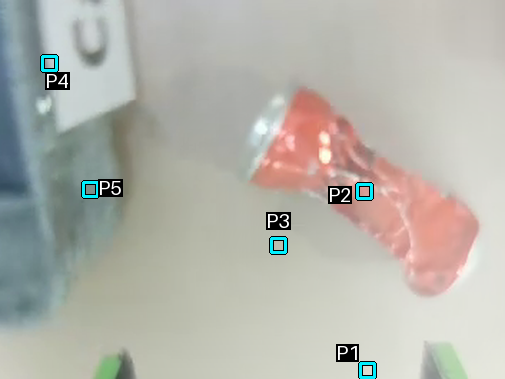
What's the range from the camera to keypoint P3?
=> Keypoint P3 is at a depth of 283 mm.
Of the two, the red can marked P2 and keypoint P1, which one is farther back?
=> Comparing how far the red can marked P2 and keypoint P1 are from the camera, the farther is keypoint P1.
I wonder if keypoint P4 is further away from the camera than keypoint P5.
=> no
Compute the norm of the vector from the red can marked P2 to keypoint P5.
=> The vector from the red can marked P2 to keypoint P5 has a length of 118 mm.
